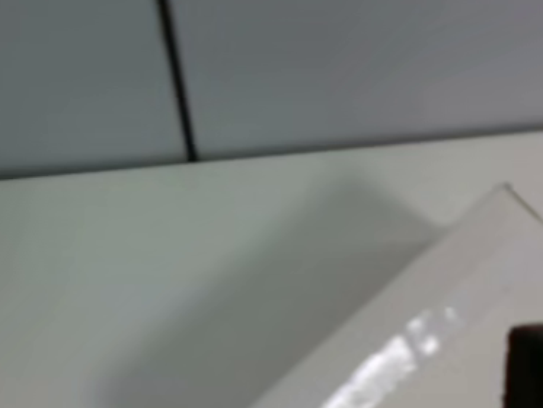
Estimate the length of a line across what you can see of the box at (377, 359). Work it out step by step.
Real span ~ 2.7 cm
Edges: (345, 324), (401, 385)
Apparent span = sqrt((401 - 345)**2 + (385 - 324)**2) = 83 px
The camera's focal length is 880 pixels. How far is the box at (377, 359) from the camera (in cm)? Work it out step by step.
Depth = focal length * real span / apparent span = 880 * 2.7 / 83 = 28.6 cm
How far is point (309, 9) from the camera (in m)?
0.314
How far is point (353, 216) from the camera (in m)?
0.367
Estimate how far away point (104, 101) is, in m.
0.356
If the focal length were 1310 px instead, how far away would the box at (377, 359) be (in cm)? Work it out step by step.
Depth = focal length * real span / apparent span = 1310 * 2.7 / 83 = 42.6 cm
